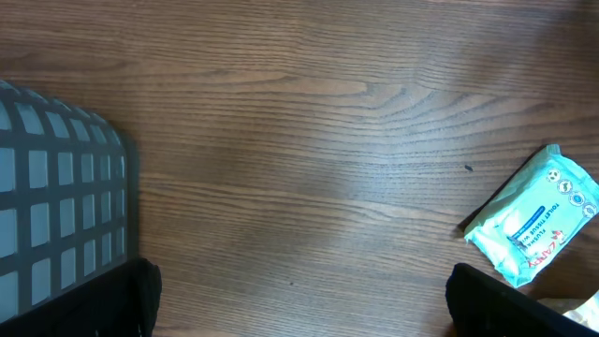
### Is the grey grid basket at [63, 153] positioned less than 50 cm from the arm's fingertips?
yes

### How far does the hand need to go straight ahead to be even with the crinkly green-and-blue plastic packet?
It's 16.4 cm.

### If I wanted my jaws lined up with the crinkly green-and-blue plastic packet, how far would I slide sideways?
Should be 22.3 cm right.

